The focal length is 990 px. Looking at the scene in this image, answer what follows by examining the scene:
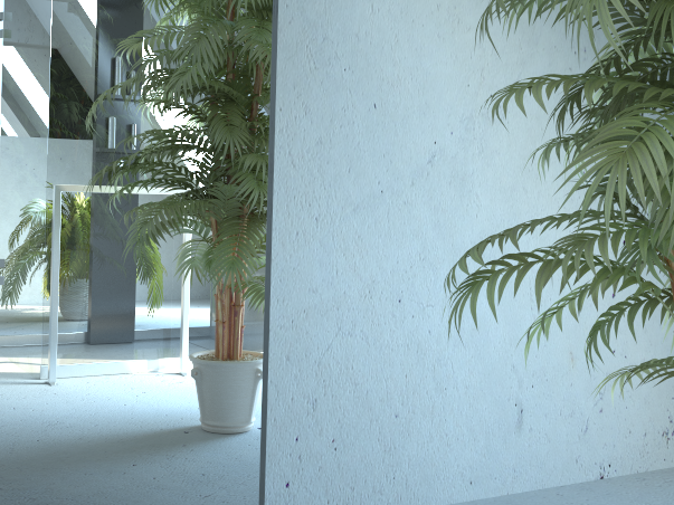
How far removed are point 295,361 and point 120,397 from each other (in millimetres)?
446

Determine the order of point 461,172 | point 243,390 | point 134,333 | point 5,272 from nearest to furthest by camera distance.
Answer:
1. point 5,272
2. point 134,333
3. point 243,390
4. point 461,172

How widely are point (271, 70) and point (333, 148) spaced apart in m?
0.25

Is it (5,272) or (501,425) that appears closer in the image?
(5,272)

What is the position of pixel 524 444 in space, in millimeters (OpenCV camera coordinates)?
(543, 552, 2892)

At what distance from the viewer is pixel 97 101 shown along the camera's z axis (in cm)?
222

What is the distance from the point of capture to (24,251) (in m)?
2.17

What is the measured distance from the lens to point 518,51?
9.18 feet

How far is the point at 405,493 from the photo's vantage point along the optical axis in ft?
8.83

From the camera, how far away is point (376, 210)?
259cm

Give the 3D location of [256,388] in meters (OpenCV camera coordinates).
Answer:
(-0.20, 0.33, 2.47)

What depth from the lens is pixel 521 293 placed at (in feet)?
9.37

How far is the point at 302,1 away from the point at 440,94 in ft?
1.56

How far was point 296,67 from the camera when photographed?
2451mm

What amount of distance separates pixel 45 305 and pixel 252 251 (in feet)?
1.67

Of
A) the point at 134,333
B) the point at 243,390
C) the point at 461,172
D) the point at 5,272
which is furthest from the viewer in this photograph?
the point at 461,172

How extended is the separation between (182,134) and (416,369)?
0.90m

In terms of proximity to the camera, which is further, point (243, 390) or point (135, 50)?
point (243, 390)

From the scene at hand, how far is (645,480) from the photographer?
9.99ft

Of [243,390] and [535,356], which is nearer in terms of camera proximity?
[243,390]

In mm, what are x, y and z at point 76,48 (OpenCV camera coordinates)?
(-579, -454, 2192)

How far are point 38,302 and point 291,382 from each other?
0.66 m

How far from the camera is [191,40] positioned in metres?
2.33
